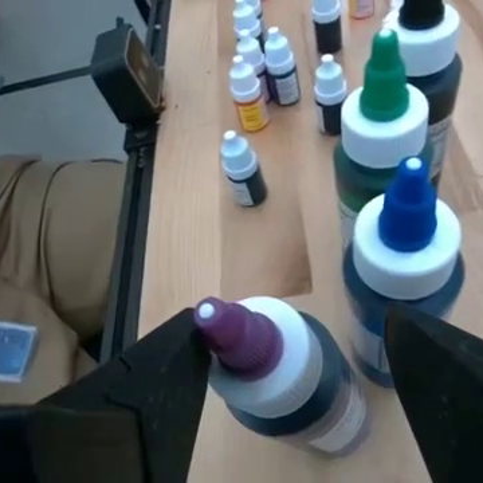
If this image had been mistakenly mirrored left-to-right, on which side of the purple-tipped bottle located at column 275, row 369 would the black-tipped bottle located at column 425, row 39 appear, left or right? left
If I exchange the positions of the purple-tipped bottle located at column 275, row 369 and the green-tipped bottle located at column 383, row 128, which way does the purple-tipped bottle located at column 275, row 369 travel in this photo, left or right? right
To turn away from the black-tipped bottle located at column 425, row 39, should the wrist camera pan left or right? left
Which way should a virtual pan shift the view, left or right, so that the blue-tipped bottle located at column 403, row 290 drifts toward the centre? right
